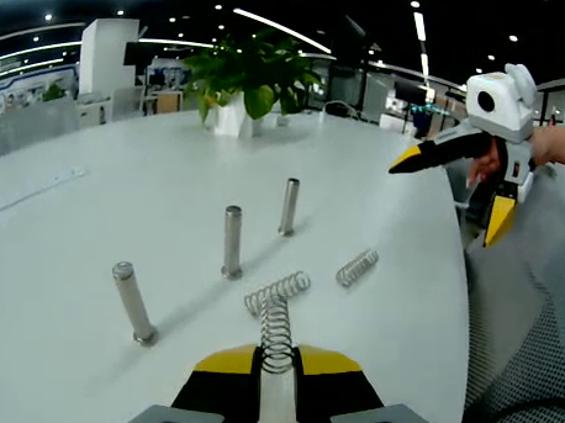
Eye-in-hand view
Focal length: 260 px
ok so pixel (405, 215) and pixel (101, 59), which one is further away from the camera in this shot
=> pixel (101, 59)
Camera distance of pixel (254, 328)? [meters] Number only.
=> 0.158
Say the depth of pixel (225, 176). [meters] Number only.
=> 0.395
